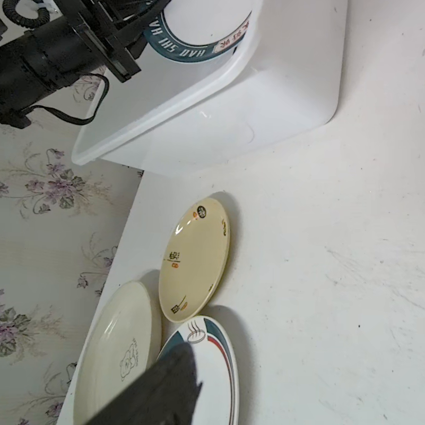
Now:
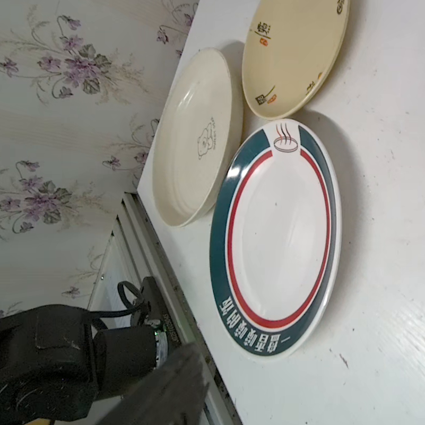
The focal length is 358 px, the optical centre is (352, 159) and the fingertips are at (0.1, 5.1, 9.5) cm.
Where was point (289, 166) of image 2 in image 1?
[200, 353]
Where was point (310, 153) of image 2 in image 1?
[214, 335]
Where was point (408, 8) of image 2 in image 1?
[263, 224]
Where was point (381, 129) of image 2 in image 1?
[257, 303]
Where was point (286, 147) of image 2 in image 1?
[196, 338]
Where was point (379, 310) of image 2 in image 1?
out of view
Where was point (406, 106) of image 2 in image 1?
[269, 283]
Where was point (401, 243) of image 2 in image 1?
[278, 374]
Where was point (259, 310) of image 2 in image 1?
out of view
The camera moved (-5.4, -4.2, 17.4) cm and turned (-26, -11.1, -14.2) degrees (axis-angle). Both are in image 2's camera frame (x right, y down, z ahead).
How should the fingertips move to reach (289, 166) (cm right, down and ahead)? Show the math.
In image 1: (200, 353)
Lens distortion: small, but non-square pixels can throw off triangulation
Estimated depth ≈ 31.0 cm
Right of the camera = (x - centre x) × depth / focal length = (289 - 352) × 31.0 / 358 = -5.5 cm
Down from the camera = (y - centre y) × depth / focal length = (166 - 159) × 31.0 / 358 = 0.6 cm
From the fingertips = (right, down, depth) - fingertips = (-5.5, 0.6, 31.0) - (0.1, 5.1, 9.5) = (-5.6, -4.5, 21.5) cm
Would closing now pinch that exact spot? no
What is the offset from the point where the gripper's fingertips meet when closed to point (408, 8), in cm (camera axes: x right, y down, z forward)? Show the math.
In image 1: (263, 224)
Lens distortion: small
With the camera's turn undone = (263, 224) rotated by (26, 11.1, 14.2) degrees = (340, 44)
Shift in x = 340 - 408 = -68 px
Pixels from centre = 340 - 352 = -12 px
Depth = (focal length × move right - pixels from centre × move ahead) / shift = (358 × (-5.4) - (-12) × 17.4) / (-68) = (-1933.2 - (-208.8)) / (-68) = -1724.4 / (-68) = 25.4 cm
Right of the camera ≈ 3.9 cm
Down from the camera ≈ -9.9 cm
From the fingertips = (right, down, depth) - fingertips = (3.9, -9.9, 25.4) - (0.1, 5.1, 9.5) = (3.8, -15.0, 15.9) cm
Would closing now pinch that exact spot? no
